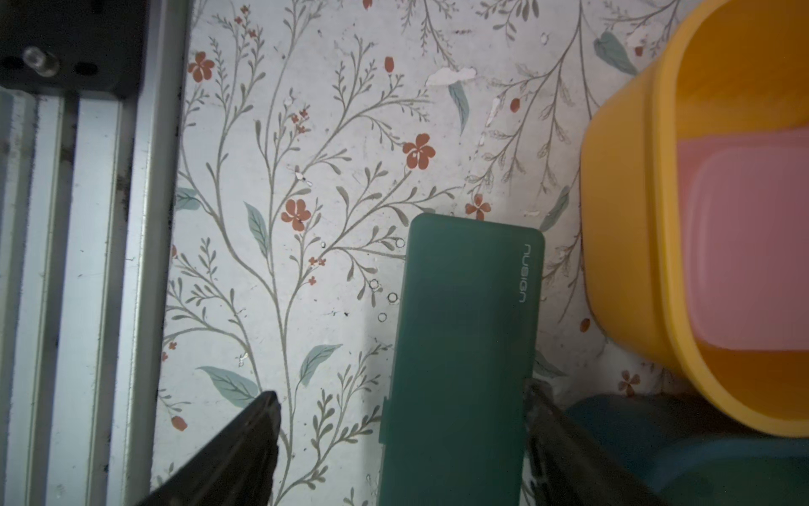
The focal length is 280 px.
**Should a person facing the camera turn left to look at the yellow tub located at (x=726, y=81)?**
Yes

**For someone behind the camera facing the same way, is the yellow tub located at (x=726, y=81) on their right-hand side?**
Yes

